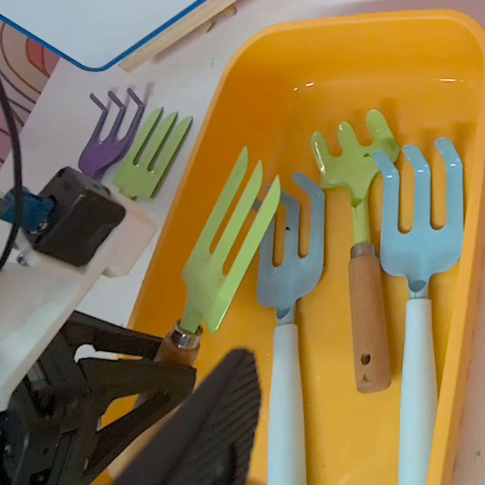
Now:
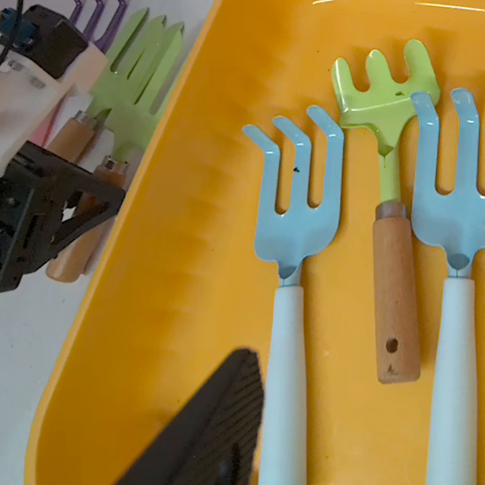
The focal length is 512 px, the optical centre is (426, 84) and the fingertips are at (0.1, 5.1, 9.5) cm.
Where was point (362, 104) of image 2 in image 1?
[337, 167]
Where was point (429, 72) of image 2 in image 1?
[388, 134]
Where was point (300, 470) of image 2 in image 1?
[301, 478]
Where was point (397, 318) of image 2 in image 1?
[370, 337]
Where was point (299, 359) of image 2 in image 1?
[296, 385]
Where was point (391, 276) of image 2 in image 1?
[363, 303]
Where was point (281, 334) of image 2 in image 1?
[280, 365]
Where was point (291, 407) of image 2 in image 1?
[292, 426]
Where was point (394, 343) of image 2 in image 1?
[368, 358]
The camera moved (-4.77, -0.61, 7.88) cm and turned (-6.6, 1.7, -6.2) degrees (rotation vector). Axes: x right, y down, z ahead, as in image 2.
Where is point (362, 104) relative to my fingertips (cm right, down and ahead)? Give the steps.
Same point in image 1: (337, 167)
Lens distortion: small
Without the rotation = (337, 167) rotated by (6.6, -1.7, 6.2) degrees = (317, 97)
Shift in x = 317 - 362 = -45 px
Pixels from centre = 317 - 426 = -109 px
Depth = (focal length * move right - pixels from centre * move ahead) / shift = (512 * (-4.77) - (-109) * 7.88) / (-45) = (-2442.24 - (-858.92)) / (-45) = -1583.32 / (-45) = 35.2 cm
Right of the camera = (x - centre x) * depth / focal length = (362 - 426) * 35.2 / 512 = -4.4 cm
Down from the camera = (y - centre y) * depth / focal length = (104 - 84) * 35.2 / 512 = 1.4 cm
Offset = (right, down, depth) - fingertips = (-4.4, 1.4, 35.2) - (0.1, 5.1, 9.5) = (-4.5, -3.7, 25.7) cm
Between the fingers? no
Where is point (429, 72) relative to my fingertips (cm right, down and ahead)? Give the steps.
Same point in image 1: (388, 134)
Lens distortion: small
Without the rotation = (388, 134) rotated by (6.6, -1.7, 6.2) degrees = (371, 70)
Shift in x = 371 - 429 = -58 px
Pixels from centre = 371 - 426 = -55 px
Depth = (focal length * move right - pixels from centre * move ahead) / shift = (512 * (-4.77) - (-55) * 7.88) / (-58) = (-2442.24 - (-433.4)) / (-58) = -2008.84 / (-58) = 34.6 cm
Right of the camera = (x - centre x) * depth / focal length = (429 - 426) * 34.6 / 512 = 0.2 cm
Down from the camera = (y - centre y) * depth / focal length = (72 - 84) * 34.6 / 512 = -0.8 cm
Offset = (right, down, depth) - fingertips = (0.2, -0.8, 34.6) - (0.1, 5.1, 9.5) = (0.1, -5.9, 25.1) cm
Between the fingers? no
